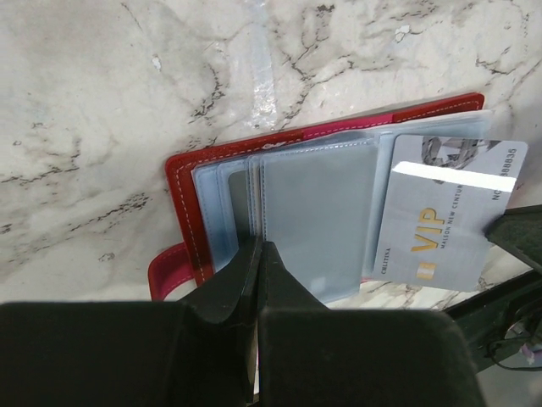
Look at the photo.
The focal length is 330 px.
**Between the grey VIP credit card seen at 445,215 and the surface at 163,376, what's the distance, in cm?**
16 cm

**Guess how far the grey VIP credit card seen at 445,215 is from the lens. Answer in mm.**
161 mm

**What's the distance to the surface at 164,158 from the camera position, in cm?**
13 cm

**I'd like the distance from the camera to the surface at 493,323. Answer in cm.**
33 cm

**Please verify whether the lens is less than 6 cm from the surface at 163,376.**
Yes

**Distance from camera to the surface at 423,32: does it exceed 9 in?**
No

